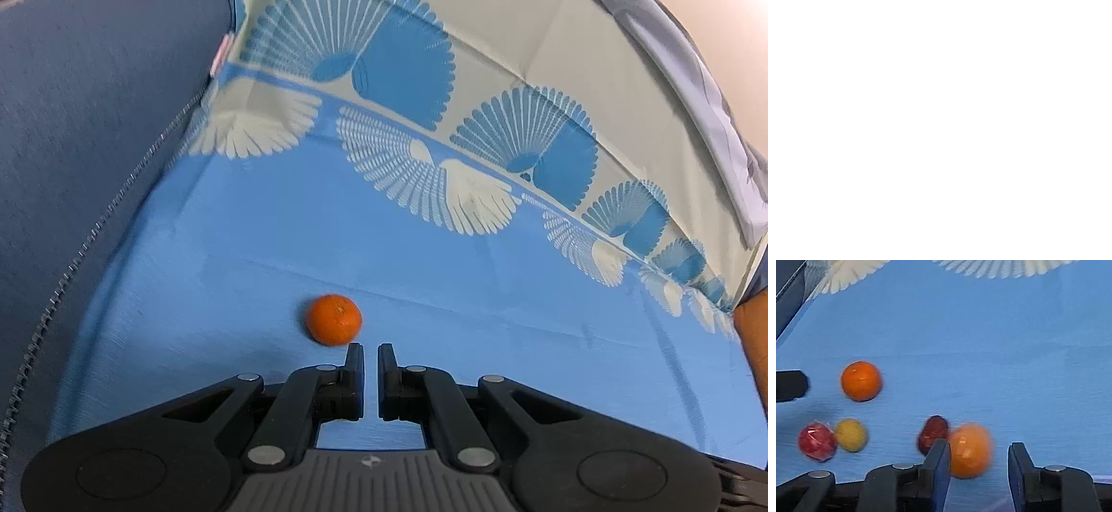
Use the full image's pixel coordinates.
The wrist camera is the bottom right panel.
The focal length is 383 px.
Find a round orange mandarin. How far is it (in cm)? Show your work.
Pixel: (861, 380)
Opposite edges: (852, 363), (870, 400)
Apparent size = √((870 - 852)² + (400 - 363)²) = 41 px
Real size ≈ 3.7 cm
Depth = focal length · real size / apparent size = 383 · 3.7 / 41 = 34.6 cm
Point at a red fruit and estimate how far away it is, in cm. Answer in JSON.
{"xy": [817, 441], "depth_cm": 28.4}
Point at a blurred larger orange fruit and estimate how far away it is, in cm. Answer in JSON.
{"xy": [969, 450], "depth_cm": 25.4}
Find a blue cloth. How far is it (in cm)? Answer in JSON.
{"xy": [1085, 345], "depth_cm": 32.4}
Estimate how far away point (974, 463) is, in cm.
25.4
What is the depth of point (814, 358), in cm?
39.1
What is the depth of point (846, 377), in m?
0.327
